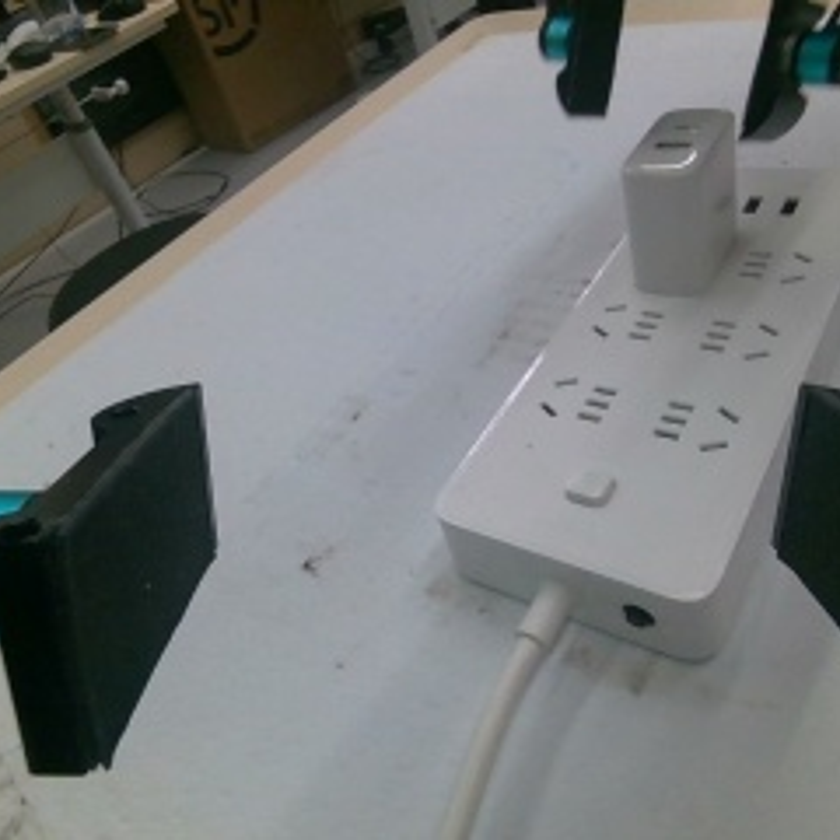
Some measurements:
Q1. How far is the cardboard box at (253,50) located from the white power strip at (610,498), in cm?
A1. 258.1 cm or so.

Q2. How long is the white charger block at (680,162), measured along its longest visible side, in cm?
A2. About 6.3 cm, I think.

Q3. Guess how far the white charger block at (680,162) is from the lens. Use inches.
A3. I'd say 9.8 in.

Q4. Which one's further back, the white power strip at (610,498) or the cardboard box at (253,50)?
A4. The cardboard box is the farther one.

